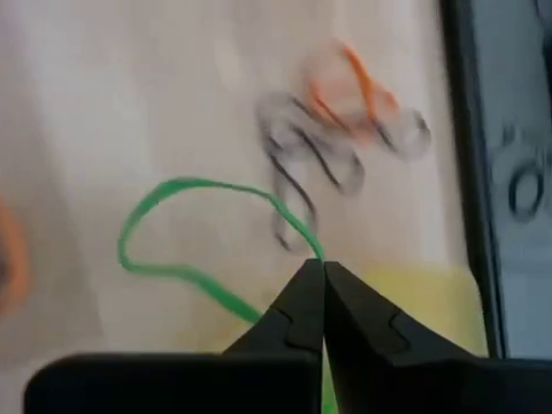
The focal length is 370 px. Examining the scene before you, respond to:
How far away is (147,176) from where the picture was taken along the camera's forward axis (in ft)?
0.679

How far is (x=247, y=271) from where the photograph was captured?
236 millimetres

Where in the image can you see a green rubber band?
(167,207)

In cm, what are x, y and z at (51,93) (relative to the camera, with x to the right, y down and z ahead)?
(-10.9, -5.5, 18.5)

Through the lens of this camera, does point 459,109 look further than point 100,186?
Yes

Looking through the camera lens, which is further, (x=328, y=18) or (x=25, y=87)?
(x=328, y=18)

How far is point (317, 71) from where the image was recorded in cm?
25.6

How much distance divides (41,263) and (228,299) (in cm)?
10.0

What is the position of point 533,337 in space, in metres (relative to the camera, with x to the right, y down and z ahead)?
(1.385, 0.703, 1.941)

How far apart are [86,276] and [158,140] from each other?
0.080 meters

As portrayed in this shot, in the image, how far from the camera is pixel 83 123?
0.192 meters

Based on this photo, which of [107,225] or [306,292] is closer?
[306,292]

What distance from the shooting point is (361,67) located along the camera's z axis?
273mm

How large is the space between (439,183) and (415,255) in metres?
0.066

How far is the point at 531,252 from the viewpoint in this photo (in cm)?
192.0

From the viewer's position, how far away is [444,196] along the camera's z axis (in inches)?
12.55

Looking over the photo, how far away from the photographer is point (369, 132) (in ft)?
0.912

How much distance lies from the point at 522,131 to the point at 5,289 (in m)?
2.202
